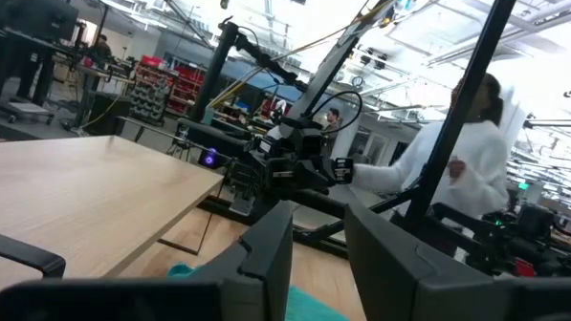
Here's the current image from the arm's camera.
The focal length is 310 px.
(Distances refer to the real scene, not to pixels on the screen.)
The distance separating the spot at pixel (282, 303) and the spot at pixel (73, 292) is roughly 0.05 meters.
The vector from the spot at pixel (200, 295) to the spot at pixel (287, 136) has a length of 0.60 meters.
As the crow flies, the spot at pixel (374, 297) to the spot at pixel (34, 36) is 4.41 meters.
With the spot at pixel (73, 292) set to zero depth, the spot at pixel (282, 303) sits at 0.04 meters.
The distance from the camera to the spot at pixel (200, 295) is 0.04 meters.
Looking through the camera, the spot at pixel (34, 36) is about 3.31 meters away.
